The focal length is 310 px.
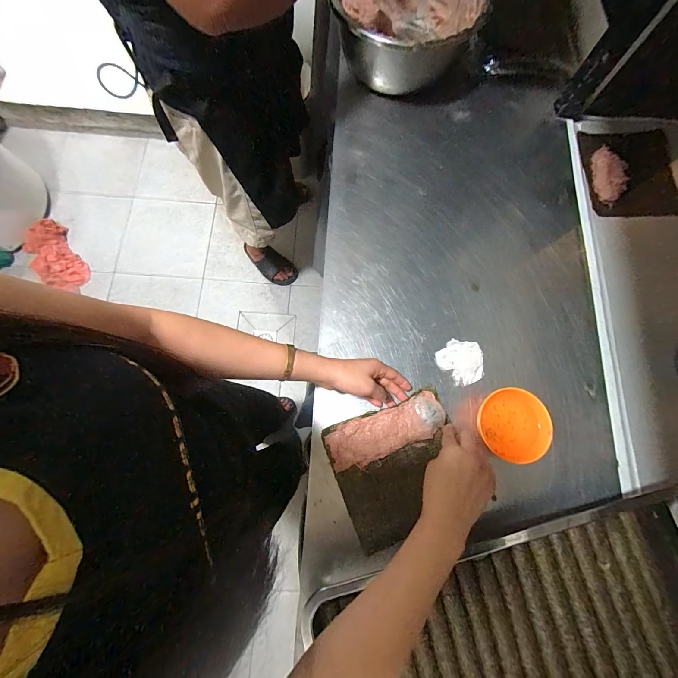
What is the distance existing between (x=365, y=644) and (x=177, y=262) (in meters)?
1.514

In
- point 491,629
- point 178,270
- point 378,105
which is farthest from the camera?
point 178,270

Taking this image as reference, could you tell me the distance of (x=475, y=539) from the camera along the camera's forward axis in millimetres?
427

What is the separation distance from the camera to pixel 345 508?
47.0 centimetres

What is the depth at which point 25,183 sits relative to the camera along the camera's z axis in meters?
1.443

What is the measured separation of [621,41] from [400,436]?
78.5 centimetres

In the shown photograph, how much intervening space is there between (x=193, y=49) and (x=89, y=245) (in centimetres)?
126.3

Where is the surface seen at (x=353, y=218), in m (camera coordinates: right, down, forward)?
(0.027, -0.224, 0.580)

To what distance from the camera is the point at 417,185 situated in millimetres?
598

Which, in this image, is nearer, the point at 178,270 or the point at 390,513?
the point at 390,513

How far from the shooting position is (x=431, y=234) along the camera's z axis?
0.574m

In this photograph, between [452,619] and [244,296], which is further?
[244,296]

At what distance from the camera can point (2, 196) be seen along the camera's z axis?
1.438 metres

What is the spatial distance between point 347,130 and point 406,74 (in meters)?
0.141

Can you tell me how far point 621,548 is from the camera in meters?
0.433

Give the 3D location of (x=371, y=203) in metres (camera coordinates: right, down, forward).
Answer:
(0.061, -0.253, 0.584)

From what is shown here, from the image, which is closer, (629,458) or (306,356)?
(306,356)

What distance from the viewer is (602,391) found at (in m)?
0.516

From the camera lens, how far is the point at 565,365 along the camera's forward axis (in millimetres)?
526

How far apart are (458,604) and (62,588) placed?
0.466 metres

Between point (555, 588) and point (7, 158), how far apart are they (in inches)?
89.14

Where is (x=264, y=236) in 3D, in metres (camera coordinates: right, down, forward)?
(-0.249, -0.340, 1.041)

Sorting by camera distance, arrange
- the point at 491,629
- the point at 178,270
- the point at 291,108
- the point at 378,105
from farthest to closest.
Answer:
the point at 178,270, the point at 291,108, the point at 378,105, the point at 491,629
